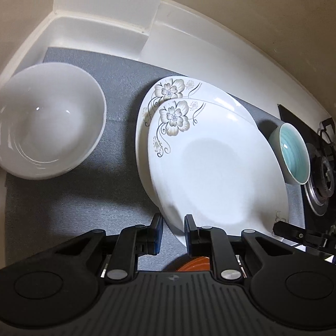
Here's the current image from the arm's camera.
The distance between the lens and pixel (161,255) is 20.8 centimetres.
Pixel (42,138) has a depth from the camera of 17.7 centimetres.
Comparing how far the white bowl seen at (45,122) and pixel (167,101) are from the camera, the nearer is the white bowl seen at (45,122).
